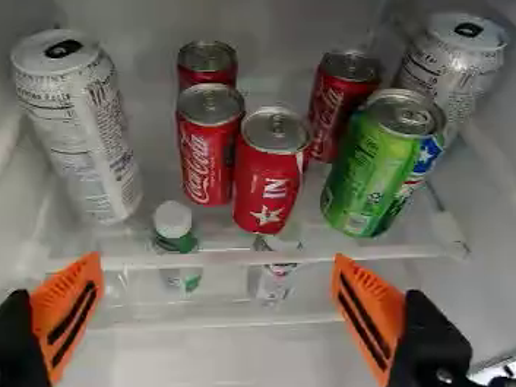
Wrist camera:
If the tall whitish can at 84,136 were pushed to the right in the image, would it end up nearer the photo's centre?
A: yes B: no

A

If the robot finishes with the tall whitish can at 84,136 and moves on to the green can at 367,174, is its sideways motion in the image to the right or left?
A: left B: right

B

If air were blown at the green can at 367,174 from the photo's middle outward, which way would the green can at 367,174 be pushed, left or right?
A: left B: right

B

